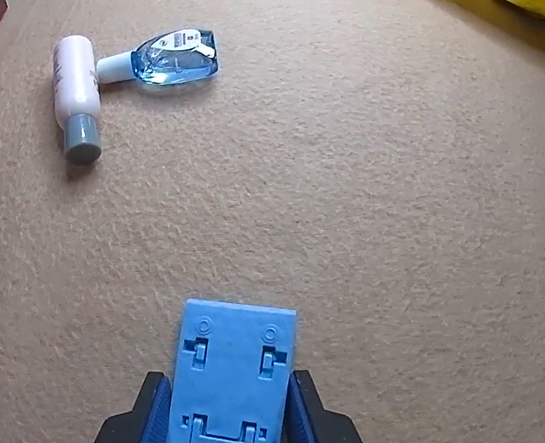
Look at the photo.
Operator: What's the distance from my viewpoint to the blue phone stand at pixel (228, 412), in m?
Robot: About 0.110m.
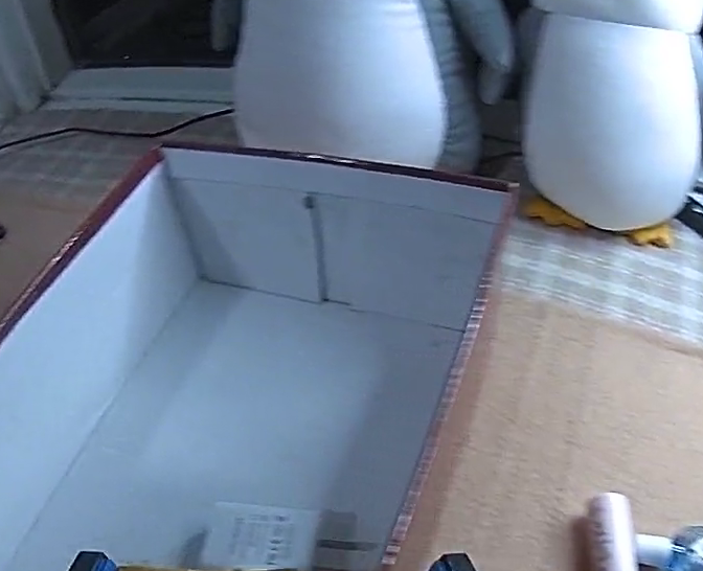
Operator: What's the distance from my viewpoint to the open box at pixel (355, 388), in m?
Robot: About 0.342m.
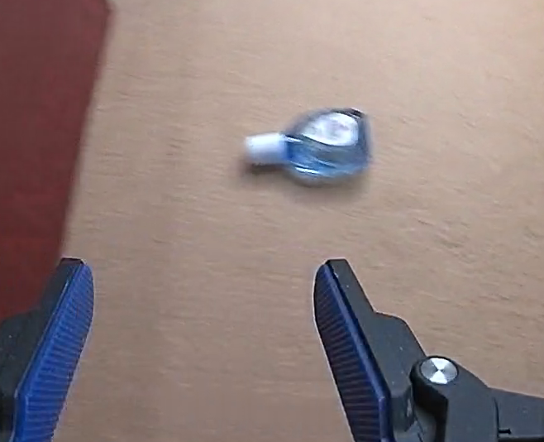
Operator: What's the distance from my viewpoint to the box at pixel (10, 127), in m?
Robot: About 0.195m.
